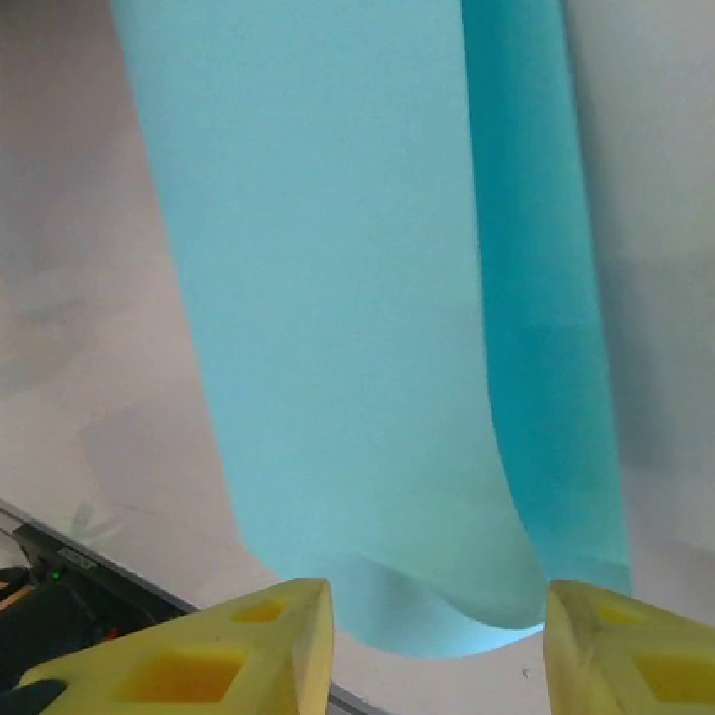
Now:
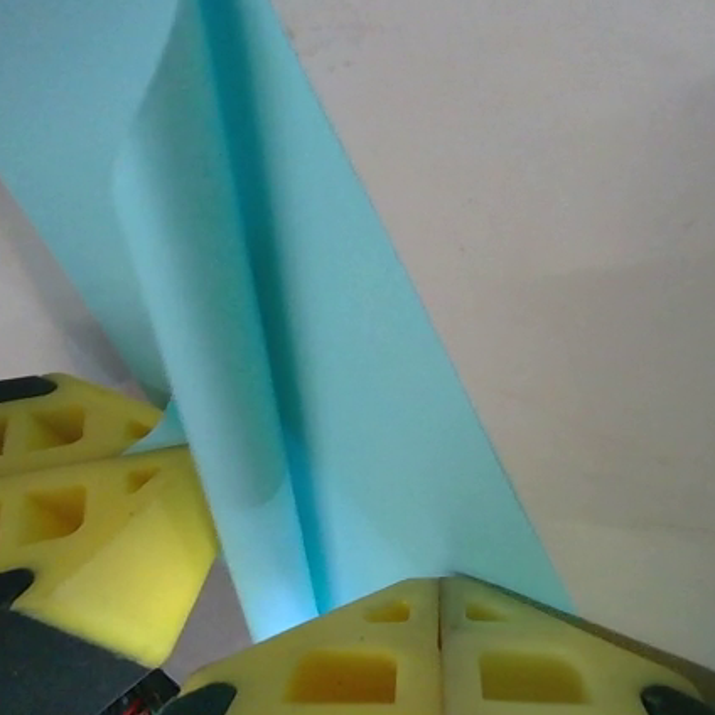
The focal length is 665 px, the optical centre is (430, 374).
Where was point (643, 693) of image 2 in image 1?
on the gripper
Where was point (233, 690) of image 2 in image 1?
on the gripper
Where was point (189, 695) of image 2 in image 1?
on the gripper
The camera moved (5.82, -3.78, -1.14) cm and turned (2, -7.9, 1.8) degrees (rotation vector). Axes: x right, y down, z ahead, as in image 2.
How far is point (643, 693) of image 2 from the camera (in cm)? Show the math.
Same point in image 1: it moves with the camera, so can't triangulate
Depth ≈ 6.2 cm
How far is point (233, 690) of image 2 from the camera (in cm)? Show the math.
Same point in image 1: it moves with the camera, so can't triangulate
Depth ≈ 6.3 cm
